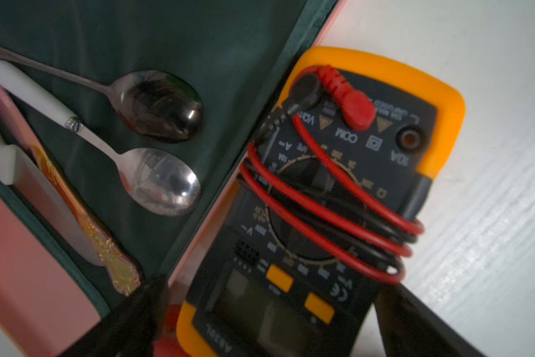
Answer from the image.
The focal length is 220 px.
Would the pink tray at (14, 288) sit on the left once the photo is rotated through 180 degrees?

no

Does the part of the pink tray at (14, 288) fall inside the left half of the frame?

yes

